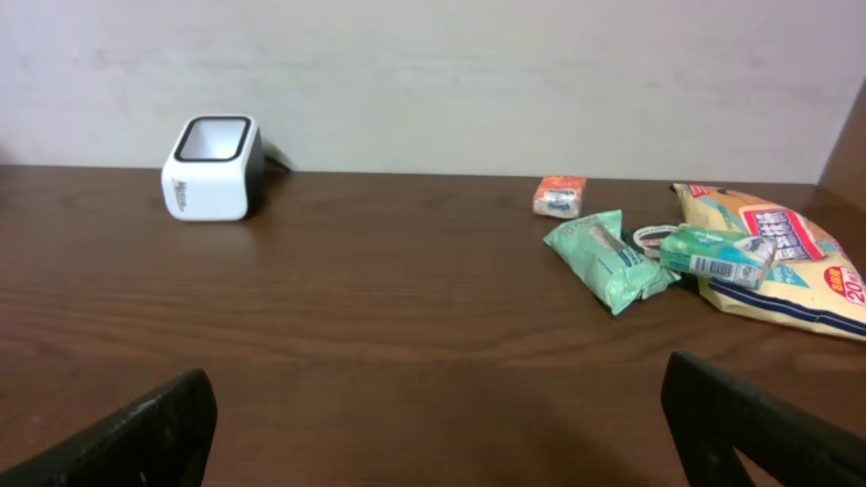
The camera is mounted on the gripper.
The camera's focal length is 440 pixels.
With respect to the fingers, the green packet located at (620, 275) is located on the right.
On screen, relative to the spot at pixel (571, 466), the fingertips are higher.
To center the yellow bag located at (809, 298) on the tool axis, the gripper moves 30.1 centimetres right and 11.3 centimetres down.
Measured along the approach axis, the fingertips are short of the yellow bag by 22.6 centimetres.
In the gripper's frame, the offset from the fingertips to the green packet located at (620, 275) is 15.8 centimetres right, 10.6 centimetres down and 25.0 centimetres forward.
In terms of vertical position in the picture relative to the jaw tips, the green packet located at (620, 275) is further up.
